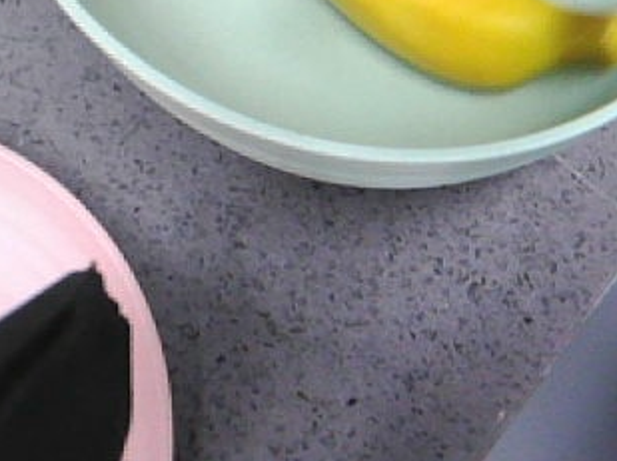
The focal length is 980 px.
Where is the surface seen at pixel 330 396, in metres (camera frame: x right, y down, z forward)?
(0.007, 0.046, 0.283)

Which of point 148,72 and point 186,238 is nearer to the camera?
point 148,72

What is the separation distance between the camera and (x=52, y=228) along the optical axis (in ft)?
0.92

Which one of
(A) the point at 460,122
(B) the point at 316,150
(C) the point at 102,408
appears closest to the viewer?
(C) the point at 102,408

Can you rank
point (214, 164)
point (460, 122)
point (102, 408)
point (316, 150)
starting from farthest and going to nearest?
point (214, 164) → point (460, 122) → point (316, 150) → point (102, 408)

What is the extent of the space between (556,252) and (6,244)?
0.16 metres

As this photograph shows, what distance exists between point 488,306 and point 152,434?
0.10 meters

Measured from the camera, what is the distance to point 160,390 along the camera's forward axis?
0.27m

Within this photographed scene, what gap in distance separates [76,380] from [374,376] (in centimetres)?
18.7

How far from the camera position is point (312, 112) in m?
0.29

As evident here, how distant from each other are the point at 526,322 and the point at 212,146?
0.11m

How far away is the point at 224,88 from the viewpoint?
0.922 ft

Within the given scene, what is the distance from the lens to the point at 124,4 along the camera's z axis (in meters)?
0.27

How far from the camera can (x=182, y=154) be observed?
0.996 ft

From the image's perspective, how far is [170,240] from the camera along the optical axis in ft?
0.97

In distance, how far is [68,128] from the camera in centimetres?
30.6

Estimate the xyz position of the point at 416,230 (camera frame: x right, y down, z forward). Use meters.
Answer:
(0.033, 0.000, 0.298)

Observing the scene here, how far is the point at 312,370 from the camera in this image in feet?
0.93

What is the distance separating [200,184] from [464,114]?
0.269 feet

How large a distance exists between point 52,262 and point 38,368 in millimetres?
191

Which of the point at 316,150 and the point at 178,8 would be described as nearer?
the point at 316,150

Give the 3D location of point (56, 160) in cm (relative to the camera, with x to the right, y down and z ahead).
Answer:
(-7.4, -2.1, 30.3)

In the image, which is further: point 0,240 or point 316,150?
point 0,240
